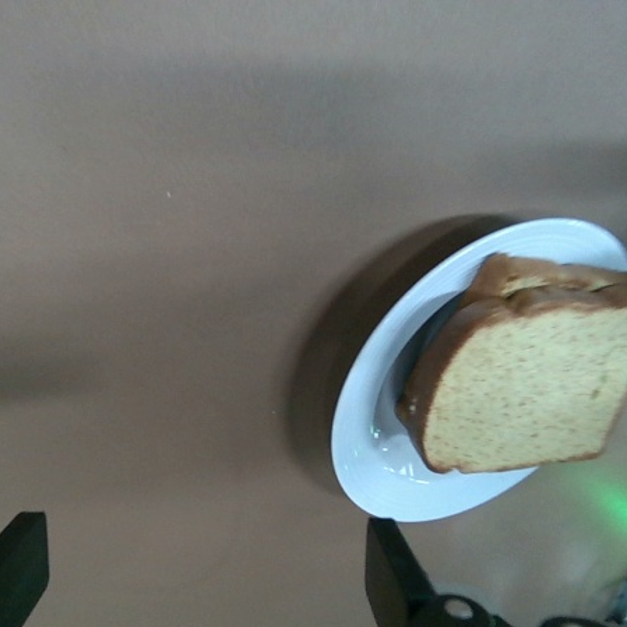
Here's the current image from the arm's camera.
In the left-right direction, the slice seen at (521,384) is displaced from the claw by 16.1cm to the right.
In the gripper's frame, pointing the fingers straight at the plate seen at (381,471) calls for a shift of 10.1cm to the right and 3.9cm down.
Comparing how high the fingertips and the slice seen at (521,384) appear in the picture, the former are lower.
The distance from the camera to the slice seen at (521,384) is 29.1cm.
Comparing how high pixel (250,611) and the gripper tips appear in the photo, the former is lower.
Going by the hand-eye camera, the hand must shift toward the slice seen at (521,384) up.
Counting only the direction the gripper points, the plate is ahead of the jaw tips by 18.6cm.
